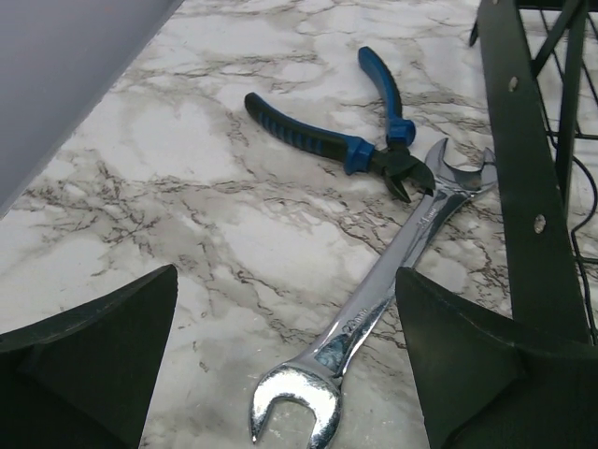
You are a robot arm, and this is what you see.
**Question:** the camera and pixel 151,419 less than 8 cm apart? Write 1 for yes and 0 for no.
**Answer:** 0

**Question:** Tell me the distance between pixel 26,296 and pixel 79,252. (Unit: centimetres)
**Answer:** Just about 3.8 cm.

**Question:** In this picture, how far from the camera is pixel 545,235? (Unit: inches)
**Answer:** That's 6.1 in.

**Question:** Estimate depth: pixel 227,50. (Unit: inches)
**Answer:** It's about 13.2 in away.

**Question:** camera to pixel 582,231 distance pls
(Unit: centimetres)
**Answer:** Close to 22.0 cm.

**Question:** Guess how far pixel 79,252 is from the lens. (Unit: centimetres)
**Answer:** The camera is 23.3 cm from pixel 79,252.

